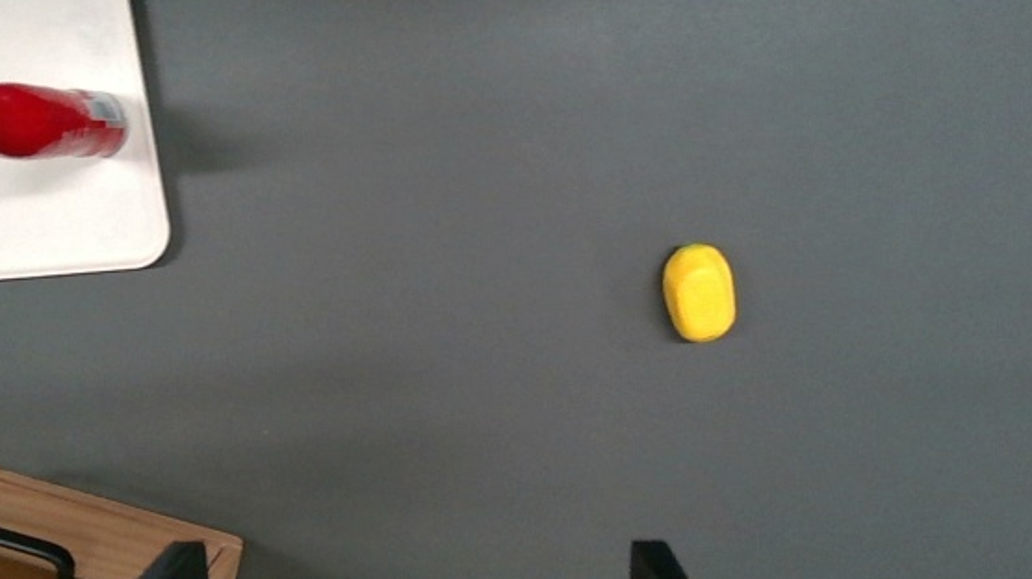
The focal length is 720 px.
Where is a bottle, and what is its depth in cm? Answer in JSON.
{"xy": [8, 117], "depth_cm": 44.6}
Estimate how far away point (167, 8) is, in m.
0.556
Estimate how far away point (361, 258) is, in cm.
59.7
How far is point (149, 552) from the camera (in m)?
0.603
